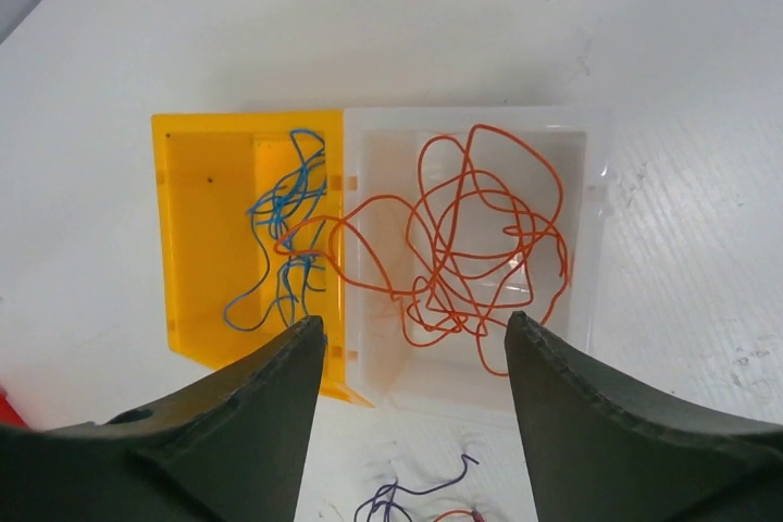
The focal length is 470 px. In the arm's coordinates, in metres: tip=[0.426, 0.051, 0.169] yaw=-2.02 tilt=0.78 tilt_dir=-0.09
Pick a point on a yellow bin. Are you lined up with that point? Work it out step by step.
Yellow bin: at (226, 157)
Spot straight below the gripper: (497, 257)
Offset right in the image ≈ -0.174 m
Offset up in the image ≈ 0.063 m
Image right, in the arm's axes = (cos(yaw), sin(yaw)) = (cos(-2.02), sin(-2.02)) = (-0.434, -0.901)
Image up, in the arm's axes = (-sin(yaw), cos(yaw)) = (0.901, -0.434)
Move = offset right * image right + offset up * image up = -0.174 * (-0.434, -0.901) + 0.063 * (0.901, -0.434) = (0.132, 0.129) m
Goal = tip + move = (0.426, 0.051) + (0.132, 0.129) = (0.558, 0.180) m
Distance to move = sqrt(0.132^2 + 0.129^2) = 0.185 m
Lined up (within 0.02 m)? 0.185 >= 0.02, so no
